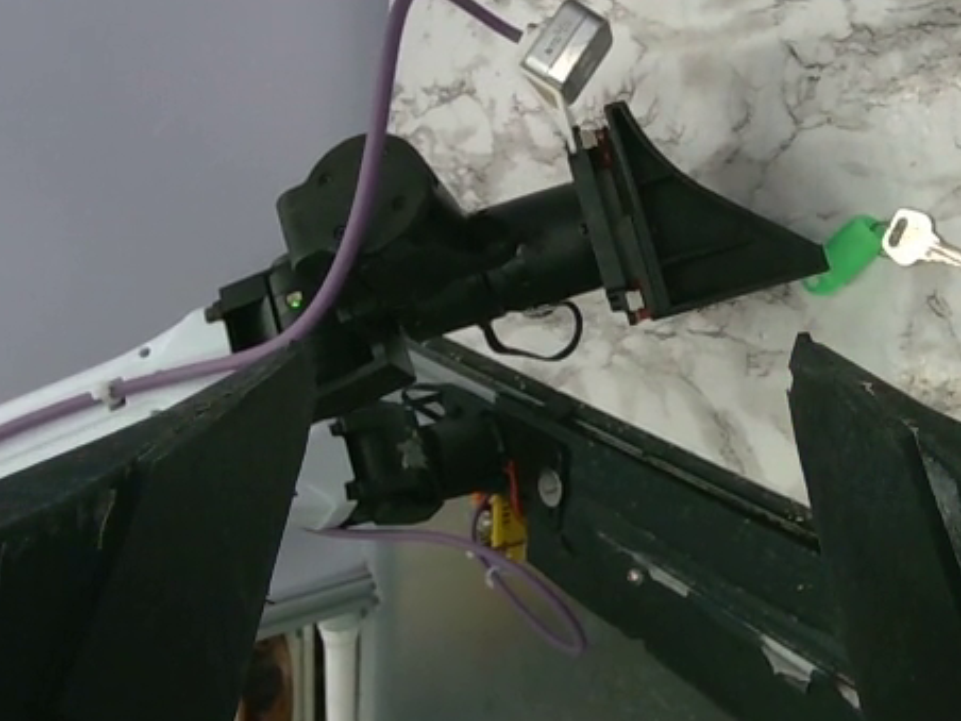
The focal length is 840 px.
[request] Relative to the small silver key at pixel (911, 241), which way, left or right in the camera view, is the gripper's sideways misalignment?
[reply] left
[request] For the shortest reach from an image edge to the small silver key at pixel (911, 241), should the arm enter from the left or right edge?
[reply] right
